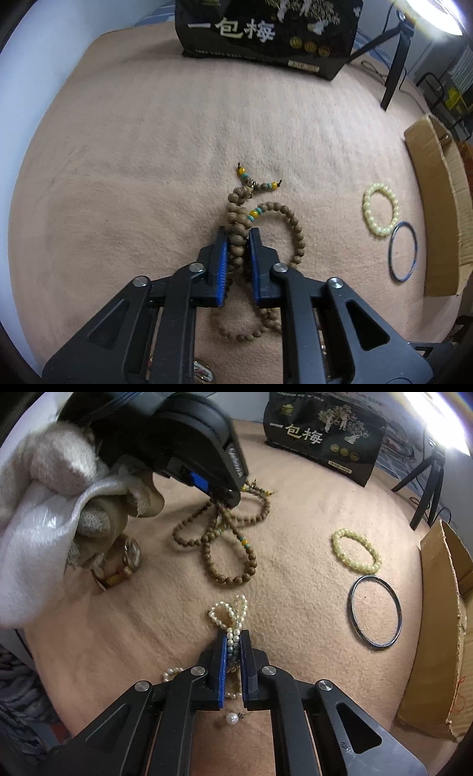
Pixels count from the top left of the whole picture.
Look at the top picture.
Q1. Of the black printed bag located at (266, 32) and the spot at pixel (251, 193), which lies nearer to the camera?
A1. Closer: the spot at pixel (251, 193)

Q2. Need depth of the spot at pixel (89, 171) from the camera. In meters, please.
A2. Approximately 0.133 meters.

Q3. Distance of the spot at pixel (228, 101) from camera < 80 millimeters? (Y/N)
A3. N

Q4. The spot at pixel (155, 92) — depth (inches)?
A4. The depth is 6.8 inches.

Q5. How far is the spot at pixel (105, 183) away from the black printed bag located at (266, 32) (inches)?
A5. Around 9.8 inches, point to point.

